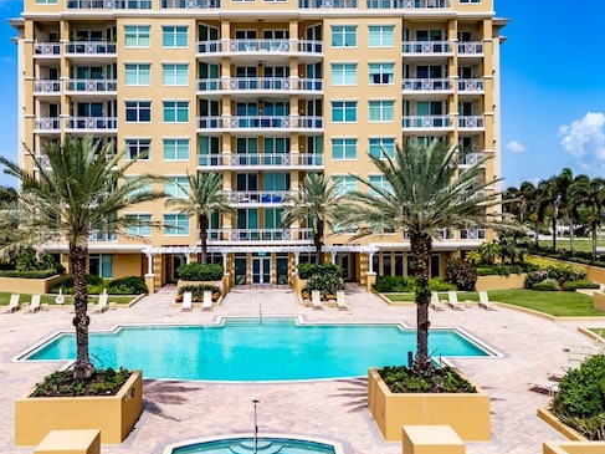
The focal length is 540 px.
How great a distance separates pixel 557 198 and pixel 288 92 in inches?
1085

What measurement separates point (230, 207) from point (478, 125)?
19.2m

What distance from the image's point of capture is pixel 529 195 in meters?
59.0

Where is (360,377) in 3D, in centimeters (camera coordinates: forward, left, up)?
(1805, -188, -488)

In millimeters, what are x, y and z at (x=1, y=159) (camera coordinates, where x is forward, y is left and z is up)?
(14045, 8079, 1797)

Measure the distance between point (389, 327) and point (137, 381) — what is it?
571 inches

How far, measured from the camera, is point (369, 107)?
129 feet

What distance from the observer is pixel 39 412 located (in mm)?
12178

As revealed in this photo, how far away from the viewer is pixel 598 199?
44.3 m

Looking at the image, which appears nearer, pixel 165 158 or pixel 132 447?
pixel 132 447

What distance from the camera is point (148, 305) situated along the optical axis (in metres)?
30.7

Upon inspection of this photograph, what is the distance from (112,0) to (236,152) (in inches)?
561

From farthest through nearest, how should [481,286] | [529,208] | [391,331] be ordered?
[529,208]
[481,286]
[391,331]

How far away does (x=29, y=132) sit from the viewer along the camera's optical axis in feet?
125

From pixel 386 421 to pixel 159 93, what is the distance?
31133 mm

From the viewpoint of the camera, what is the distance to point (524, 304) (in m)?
30.8

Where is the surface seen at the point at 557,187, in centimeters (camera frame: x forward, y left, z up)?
(4971, -2259, 358)

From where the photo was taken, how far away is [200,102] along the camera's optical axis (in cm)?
3894

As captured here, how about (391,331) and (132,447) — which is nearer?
(132,447)

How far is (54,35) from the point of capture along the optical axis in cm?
3913

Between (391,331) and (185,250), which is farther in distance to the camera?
(185,250)

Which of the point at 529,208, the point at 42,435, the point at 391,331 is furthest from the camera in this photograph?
the point at 529,208

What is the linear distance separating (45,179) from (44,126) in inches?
1084
